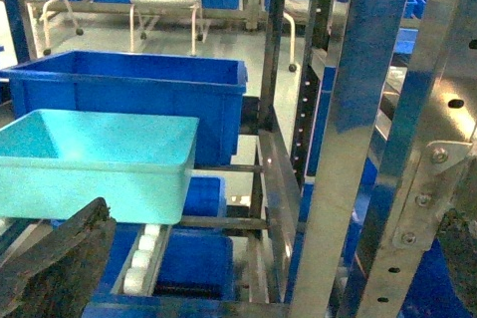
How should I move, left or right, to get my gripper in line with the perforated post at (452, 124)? Right
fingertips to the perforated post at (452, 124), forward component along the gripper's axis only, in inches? ~8.2in
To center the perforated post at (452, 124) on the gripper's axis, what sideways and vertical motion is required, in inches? 6.3in right, 3.8in down
